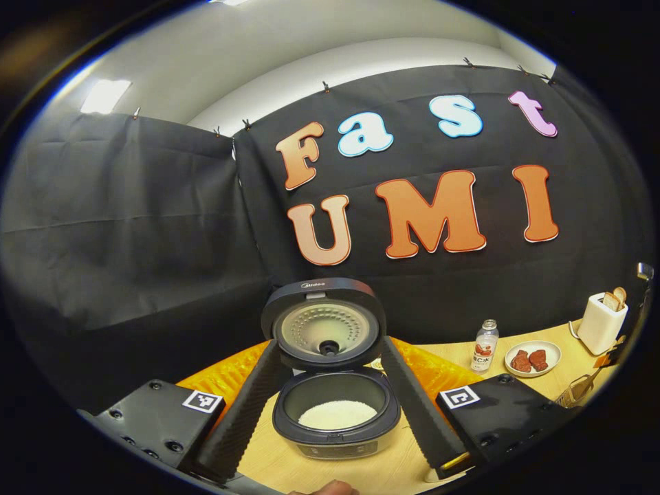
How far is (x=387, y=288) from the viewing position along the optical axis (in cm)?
76.5

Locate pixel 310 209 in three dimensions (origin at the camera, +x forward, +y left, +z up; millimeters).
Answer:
(933, 84, 188)

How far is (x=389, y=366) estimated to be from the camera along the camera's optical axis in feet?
0.40

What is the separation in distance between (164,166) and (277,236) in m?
0.71

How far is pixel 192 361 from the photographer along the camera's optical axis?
2.051 feet

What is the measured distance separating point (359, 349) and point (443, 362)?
34.6 cm

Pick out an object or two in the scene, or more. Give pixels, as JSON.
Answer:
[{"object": "rice cooker", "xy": [337, 419]}]

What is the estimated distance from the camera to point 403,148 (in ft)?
2.30

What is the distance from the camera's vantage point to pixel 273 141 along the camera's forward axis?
1036 millimetres

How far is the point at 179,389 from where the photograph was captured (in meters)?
0.06

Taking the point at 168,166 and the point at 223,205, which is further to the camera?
the point at 223,205

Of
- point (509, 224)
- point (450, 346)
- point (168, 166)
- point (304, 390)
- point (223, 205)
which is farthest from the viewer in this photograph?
point (223, 205)

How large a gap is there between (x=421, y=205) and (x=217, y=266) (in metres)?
0.86

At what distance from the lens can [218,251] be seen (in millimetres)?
905

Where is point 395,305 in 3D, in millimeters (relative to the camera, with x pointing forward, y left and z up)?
(745, -239, -237)

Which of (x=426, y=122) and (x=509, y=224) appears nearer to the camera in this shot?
(x=509, y=224)

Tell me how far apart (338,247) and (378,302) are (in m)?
0.55

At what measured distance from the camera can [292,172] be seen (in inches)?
38.25
